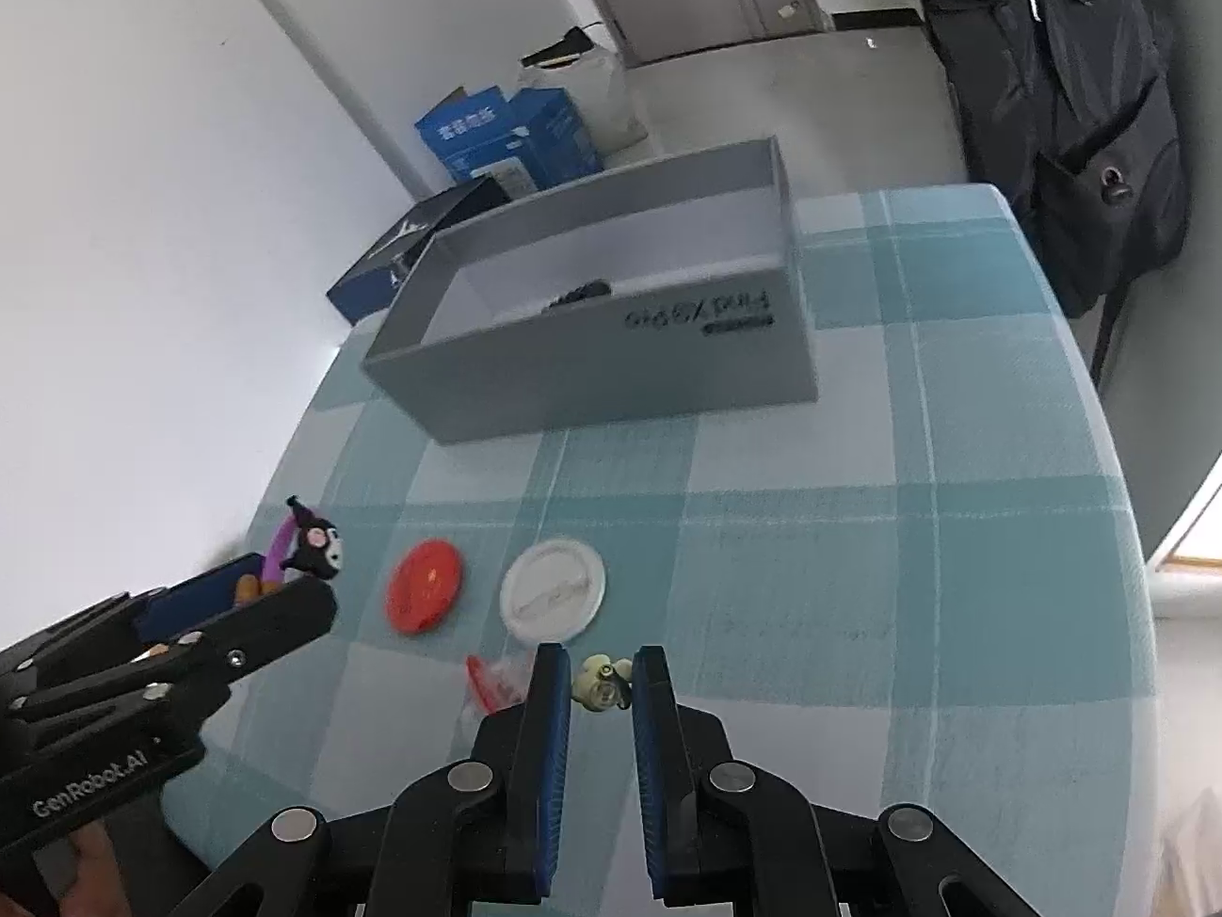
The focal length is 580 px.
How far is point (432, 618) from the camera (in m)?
0.220
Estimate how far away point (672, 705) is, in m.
0.098
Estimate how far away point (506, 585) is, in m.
0.219
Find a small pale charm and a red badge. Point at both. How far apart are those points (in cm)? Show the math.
Small pale charm: pixel (603, 681), depth ≈ 12.4 cm
Red badge: pixel (426, 587), depth ≈ 22.9 cm
Offset across the image ≈ 7.3 cm
Depth offset = 22.9 − 12.4 = 10.5 cm
Distance = √(offset across the image² + depth offset²) = √(7.3² + 10.5²) = 12.8 cm
